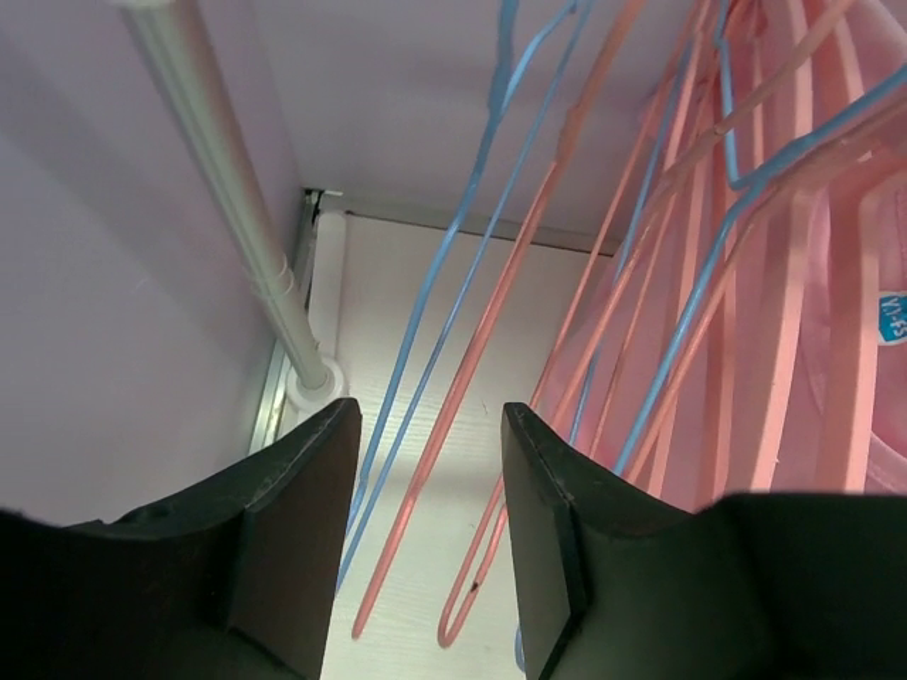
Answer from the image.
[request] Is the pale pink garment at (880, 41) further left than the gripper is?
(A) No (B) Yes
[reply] A
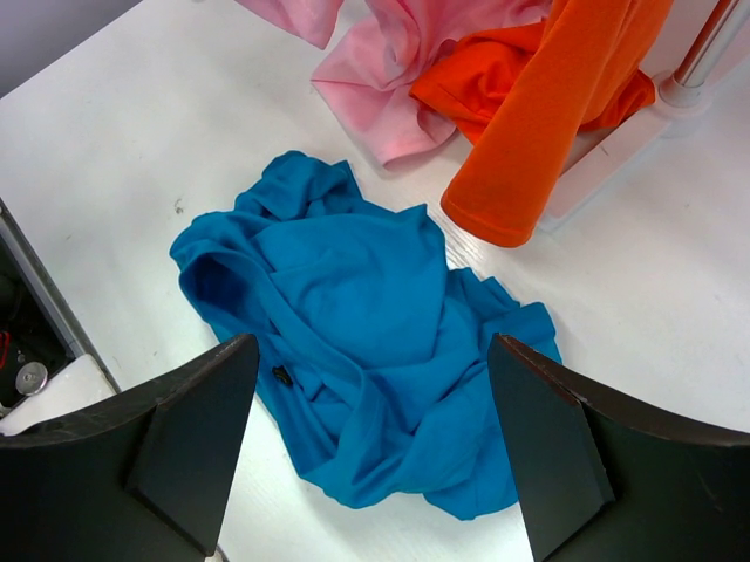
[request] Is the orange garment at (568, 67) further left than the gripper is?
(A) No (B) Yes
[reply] A
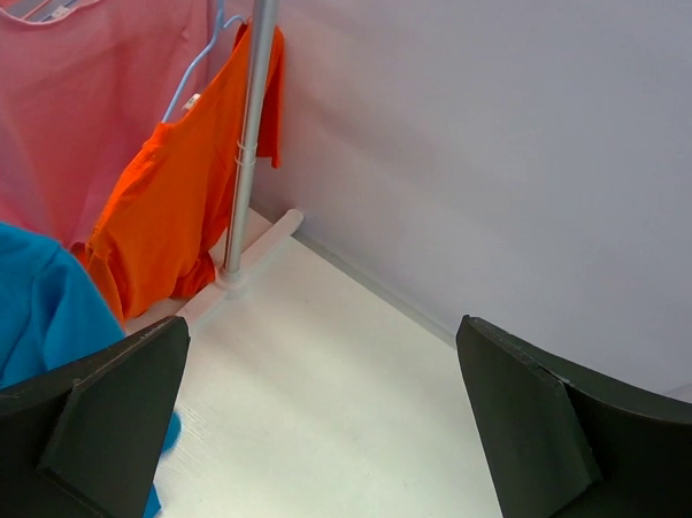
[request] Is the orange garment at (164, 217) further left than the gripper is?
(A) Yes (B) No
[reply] A
